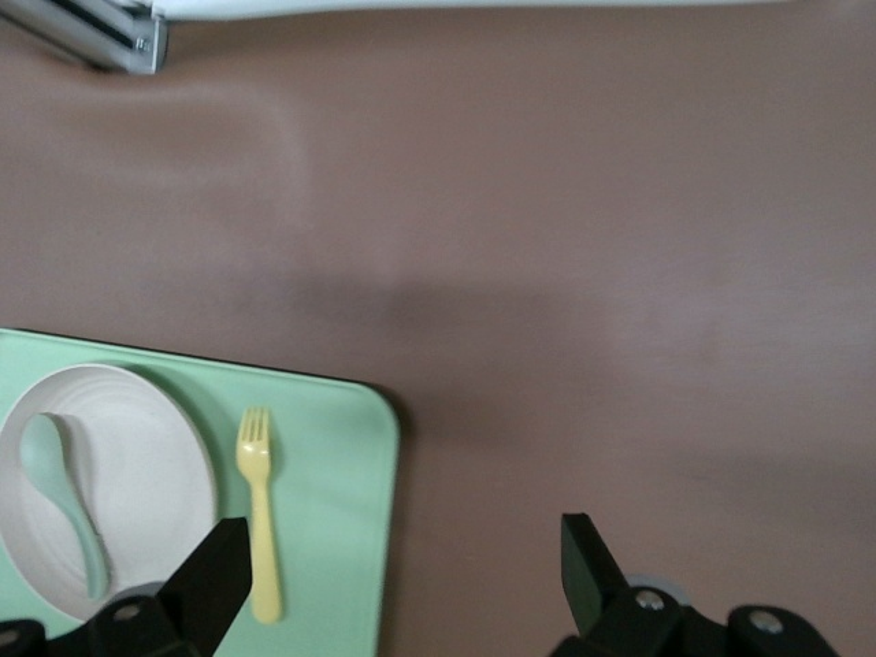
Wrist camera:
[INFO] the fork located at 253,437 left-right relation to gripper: Left.
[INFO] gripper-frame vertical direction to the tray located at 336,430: Down.
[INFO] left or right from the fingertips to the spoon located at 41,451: Left.
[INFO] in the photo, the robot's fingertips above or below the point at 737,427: Below.
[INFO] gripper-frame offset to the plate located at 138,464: 8.6 inches to the left, 2.8 inches down, 9.2 inches forward.
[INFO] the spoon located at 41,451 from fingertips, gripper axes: 11.3 inches to the left, 2.2 inches down, 9.0 inches forward.
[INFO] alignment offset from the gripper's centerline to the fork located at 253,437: 4.8 inches to the left, 1.6 inches down.
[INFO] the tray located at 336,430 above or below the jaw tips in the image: Above.
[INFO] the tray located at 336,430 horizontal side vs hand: Left.
